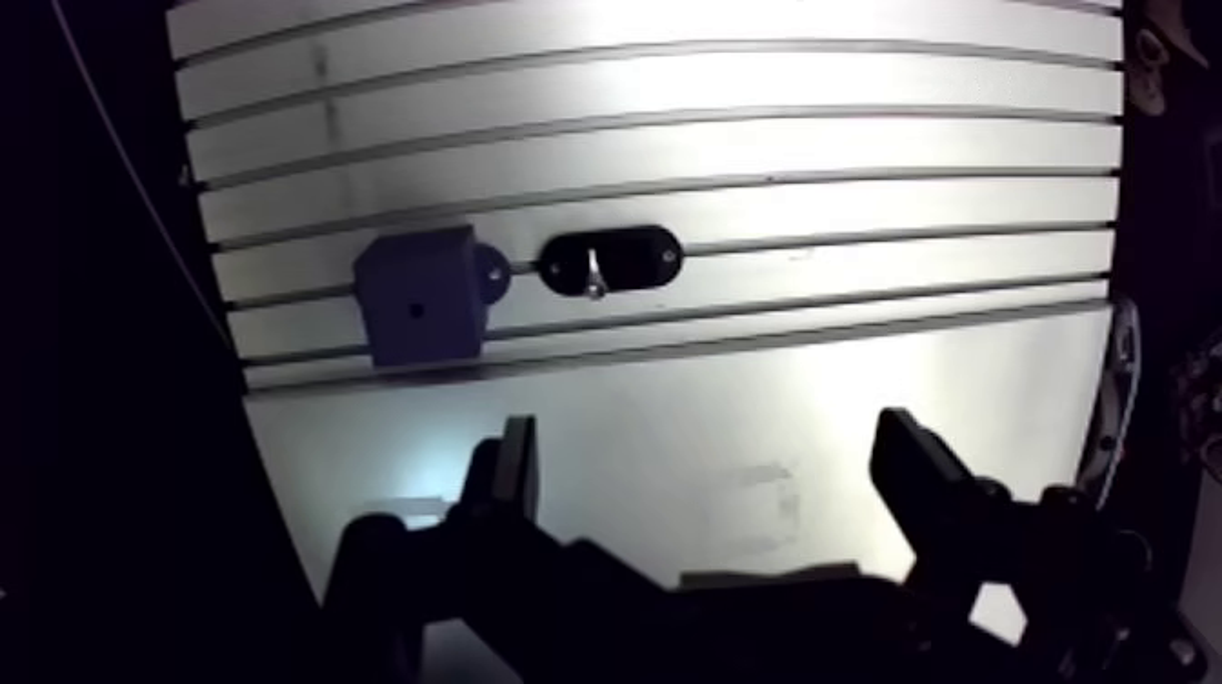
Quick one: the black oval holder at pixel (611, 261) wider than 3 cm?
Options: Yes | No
Yes
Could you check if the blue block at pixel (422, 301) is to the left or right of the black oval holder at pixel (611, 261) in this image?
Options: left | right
left
